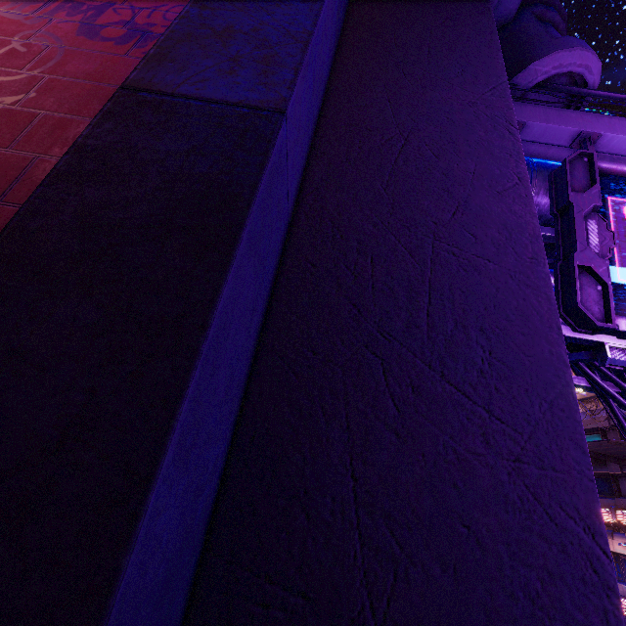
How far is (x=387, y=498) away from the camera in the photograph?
87.3 inches

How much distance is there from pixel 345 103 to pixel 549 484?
15.9 ft

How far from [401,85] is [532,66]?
4840mm

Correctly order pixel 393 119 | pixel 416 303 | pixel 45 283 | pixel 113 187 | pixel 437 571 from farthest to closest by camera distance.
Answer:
pixel 393 119
pixel 416 303
pixel 437 571
pixel 113 187
pixel 45 283

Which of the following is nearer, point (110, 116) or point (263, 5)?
point (110, 116)

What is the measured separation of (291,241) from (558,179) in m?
5.03

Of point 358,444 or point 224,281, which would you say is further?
point 358,444

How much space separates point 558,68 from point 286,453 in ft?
32.0

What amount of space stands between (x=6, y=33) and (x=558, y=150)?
9206 millimetres

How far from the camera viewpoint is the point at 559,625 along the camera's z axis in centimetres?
195

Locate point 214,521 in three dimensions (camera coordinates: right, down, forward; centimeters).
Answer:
(-66, 140, 210)

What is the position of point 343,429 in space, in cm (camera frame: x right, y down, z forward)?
(24, 90, 241)

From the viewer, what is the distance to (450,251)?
3262 mm

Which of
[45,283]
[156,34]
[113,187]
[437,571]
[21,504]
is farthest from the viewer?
[156,34]

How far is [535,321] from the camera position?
2.94m

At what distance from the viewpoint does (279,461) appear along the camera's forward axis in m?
2.29

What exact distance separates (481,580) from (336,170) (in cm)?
392

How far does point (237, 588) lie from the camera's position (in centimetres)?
195

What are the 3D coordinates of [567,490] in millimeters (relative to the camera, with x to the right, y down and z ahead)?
(1871, 1304, 2299)

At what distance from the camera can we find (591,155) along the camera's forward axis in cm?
520

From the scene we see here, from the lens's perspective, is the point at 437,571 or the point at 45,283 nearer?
the point at 45,283

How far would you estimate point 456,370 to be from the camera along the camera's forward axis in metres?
2.68

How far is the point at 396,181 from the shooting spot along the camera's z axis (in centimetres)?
371
